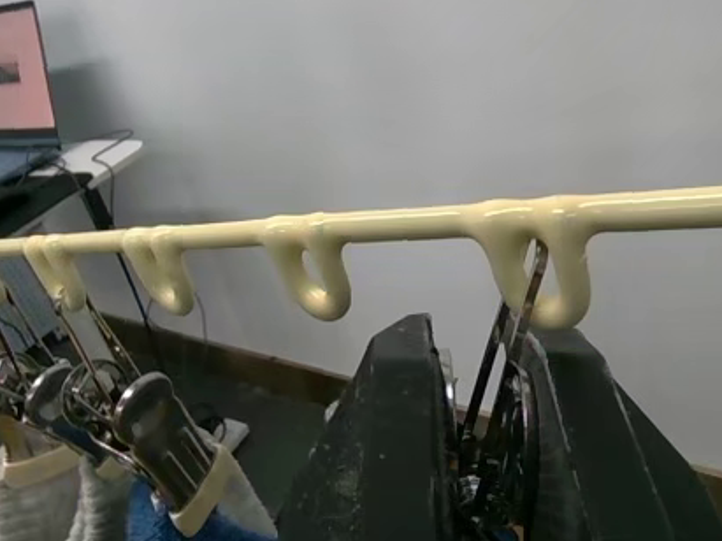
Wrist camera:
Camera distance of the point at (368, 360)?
The point at (368, 360) sits 0.084 m from the camera.
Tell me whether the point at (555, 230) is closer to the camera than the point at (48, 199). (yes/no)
yes
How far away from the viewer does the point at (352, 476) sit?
The range from the camera to the point at (352, 476) is 0.067 m.
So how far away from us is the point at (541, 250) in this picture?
In camera coordinates, the point at (541, 250) has a depth of 0.082 m.
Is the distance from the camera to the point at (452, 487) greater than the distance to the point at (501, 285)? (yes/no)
no
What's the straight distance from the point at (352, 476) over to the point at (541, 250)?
The 3D distance between the point at (352, 476) and the point at (541, 250) comes to 0.035 m.
